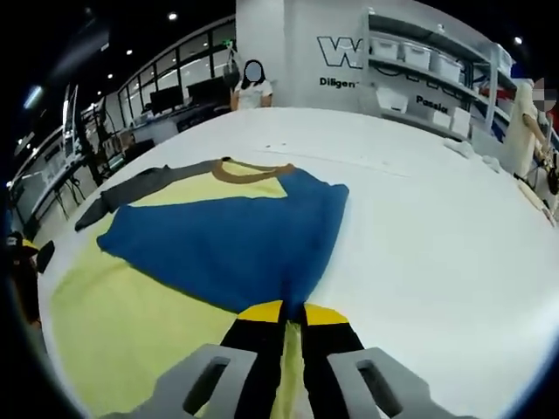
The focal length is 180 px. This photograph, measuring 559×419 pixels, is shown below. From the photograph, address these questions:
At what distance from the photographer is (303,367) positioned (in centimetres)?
8.5

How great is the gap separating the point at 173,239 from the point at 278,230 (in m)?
0.102

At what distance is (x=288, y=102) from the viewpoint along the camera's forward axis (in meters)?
2.169

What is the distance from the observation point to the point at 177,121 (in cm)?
149.9

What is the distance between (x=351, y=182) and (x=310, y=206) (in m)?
0.090

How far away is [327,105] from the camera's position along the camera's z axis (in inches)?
80.70

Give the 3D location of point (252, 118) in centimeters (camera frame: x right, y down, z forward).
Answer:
(-14.1, -38.7, 62.2)

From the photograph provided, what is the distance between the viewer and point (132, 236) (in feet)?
0.499

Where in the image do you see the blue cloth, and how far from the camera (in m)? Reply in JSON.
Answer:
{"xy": [231, 249], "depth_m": 0.145}

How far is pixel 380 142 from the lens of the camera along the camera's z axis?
0.387 metres

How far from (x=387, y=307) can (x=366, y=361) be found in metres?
0.076

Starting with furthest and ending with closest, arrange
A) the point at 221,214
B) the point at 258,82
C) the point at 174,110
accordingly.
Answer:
the point at 174,110 → the point at 258,82 → the point at 221,214

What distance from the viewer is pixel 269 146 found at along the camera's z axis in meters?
0.351

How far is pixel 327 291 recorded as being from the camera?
5.00 inches

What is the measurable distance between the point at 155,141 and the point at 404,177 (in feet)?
8.148

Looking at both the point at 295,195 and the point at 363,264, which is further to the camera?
the point at 295,195

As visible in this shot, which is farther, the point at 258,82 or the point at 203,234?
the point at 258,82

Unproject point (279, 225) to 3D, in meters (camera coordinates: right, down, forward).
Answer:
(-0.010, 0.006, 0.166)
